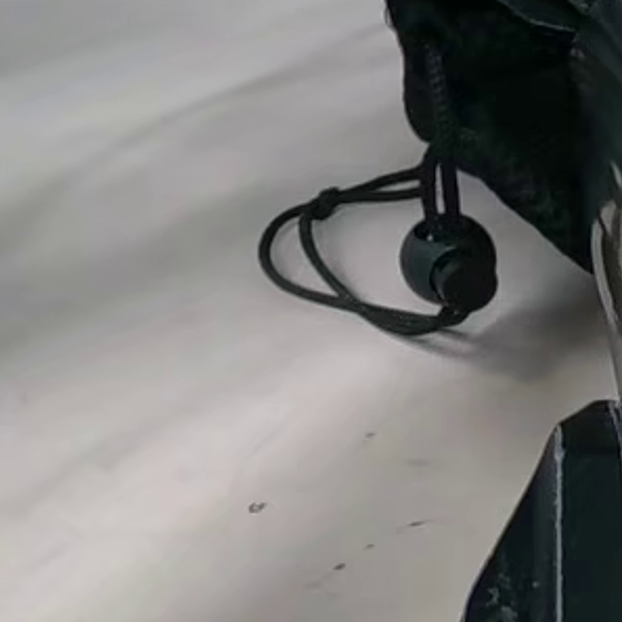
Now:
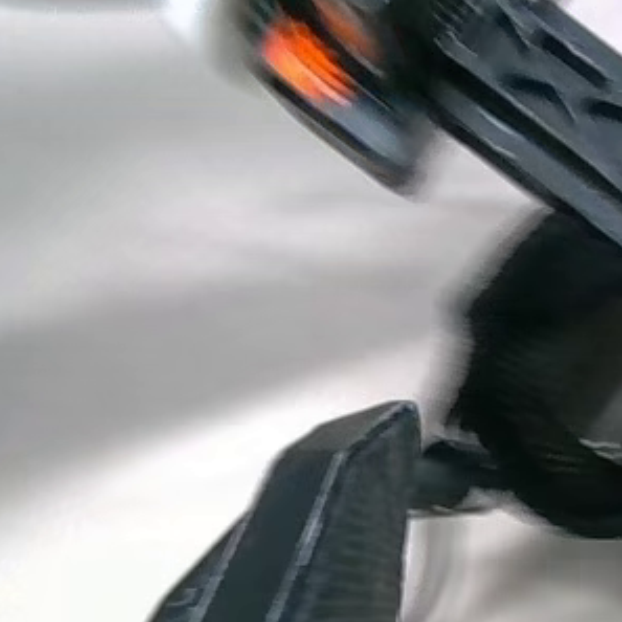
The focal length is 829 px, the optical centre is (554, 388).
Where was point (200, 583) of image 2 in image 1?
on the gripper
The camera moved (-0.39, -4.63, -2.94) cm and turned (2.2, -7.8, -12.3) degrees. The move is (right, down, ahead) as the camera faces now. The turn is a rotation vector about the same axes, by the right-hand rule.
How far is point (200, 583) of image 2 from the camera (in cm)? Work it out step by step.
Match in image 1: it moves with the camera, so can't triangulate
Depth by eye ≈ 6.6 cm
